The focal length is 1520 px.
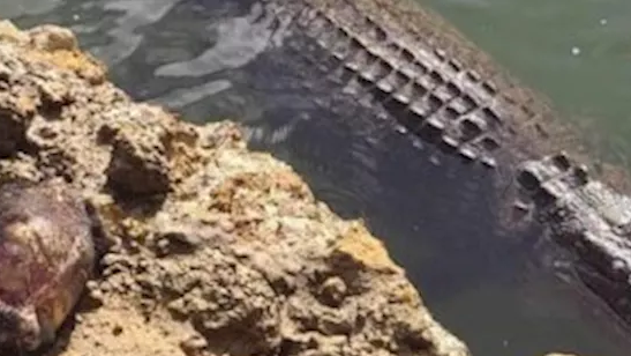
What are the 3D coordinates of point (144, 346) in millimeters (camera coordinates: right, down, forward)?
(-492, 485, 4467)

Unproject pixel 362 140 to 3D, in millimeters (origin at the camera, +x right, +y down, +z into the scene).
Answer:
(225, -178, 7229)

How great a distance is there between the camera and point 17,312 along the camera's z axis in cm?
427

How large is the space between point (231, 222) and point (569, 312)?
213 centimetres

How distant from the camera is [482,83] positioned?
7188mm

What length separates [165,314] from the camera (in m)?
4.60

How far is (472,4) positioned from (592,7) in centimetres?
63

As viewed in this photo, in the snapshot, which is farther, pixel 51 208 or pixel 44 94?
pixel 44 94

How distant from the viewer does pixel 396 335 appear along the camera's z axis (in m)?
4.62

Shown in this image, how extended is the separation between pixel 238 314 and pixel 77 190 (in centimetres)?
80

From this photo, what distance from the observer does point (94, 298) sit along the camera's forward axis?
4.62 metres

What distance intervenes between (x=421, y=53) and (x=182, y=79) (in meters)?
1.26

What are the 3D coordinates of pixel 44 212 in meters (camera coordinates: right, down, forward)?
(-0.79, 0.10, 4.54)

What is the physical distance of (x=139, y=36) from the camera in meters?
7.98

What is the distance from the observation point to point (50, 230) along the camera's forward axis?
177 inches

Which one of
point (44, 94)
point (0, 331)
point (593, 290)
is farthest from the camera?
point (593, 290)

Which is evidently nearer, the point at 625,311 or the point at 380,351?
the point at 380,351

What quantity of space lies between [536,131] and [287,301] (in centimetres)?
266

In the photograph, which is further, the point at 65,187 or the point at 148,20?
the point at 148,20

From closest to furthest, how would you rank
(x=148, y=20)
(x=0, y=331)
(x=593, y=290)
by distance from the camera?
1. (x=0, y=331)
2. (x=593, y=290)
3. (x=148, y=20)

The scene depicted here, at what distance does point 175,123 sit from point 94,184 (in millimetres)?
527

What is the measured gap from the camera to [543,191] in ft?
22.1

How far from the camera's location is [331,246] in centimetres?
487
